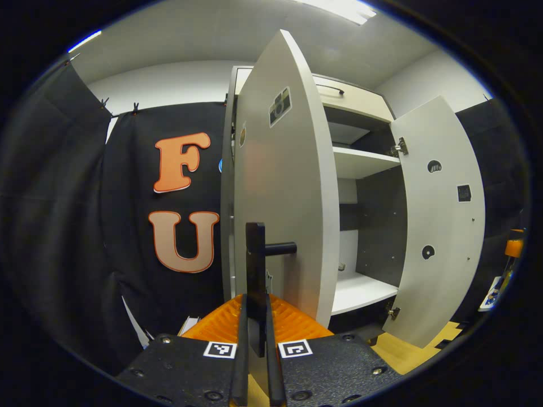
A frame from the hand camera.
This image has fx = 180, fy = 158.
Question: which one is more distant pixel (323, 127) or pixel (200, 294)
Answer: Pixel (200, 294) is farther.

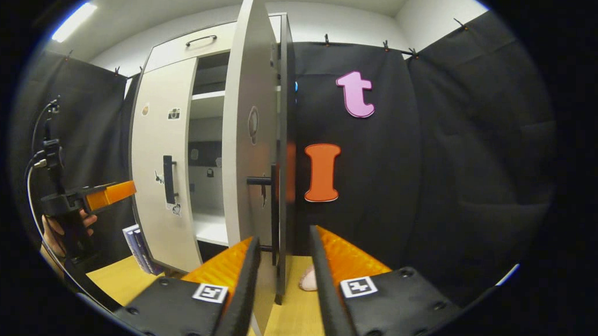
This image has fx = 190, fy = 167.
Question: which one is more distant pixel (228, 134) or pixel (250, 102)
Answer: Pixel (250, 102) is farther.

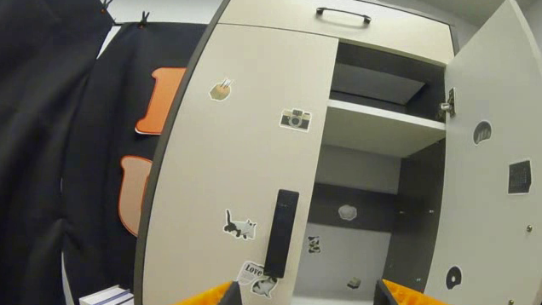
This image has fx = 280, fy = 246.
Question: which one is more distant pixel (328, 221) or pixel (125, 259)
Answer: Pixel (125, 259) is farther.

